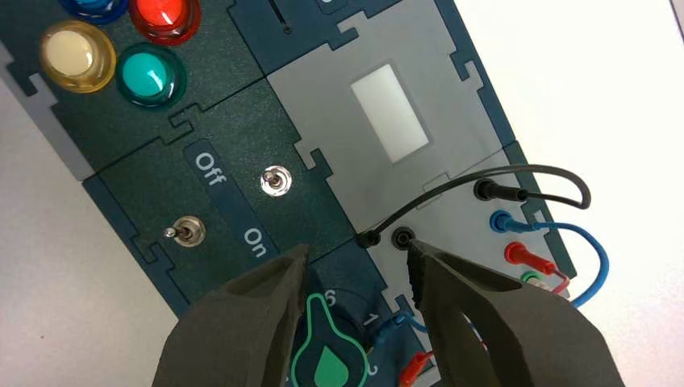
the point at [677, 196] depth beyond the point at [392, 39] (mm) = 103
the point at [192, 227] ↔ the point at [45, 143] distance (mm) = 162
lens-to-point at [45, 143] distance (mm) = 248
viewer distance to the point at [132, 127] (mm) = 174
